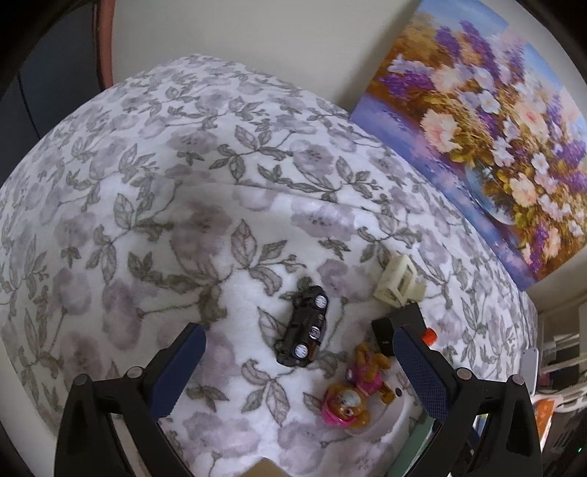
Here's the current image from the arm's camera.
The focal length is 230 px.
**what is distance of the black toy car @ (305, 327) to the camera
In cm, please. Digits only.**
17.2

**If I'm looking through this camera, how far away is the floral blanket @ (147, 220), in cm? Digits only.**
19.1

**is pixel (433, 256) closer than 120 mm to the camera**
No.

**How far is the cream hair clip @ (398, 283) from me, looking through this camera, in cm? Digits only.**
21.0

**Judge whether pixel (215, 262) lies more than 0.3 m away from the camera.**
No.

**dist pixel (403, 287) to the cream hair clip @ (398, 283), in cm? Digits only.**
1.4

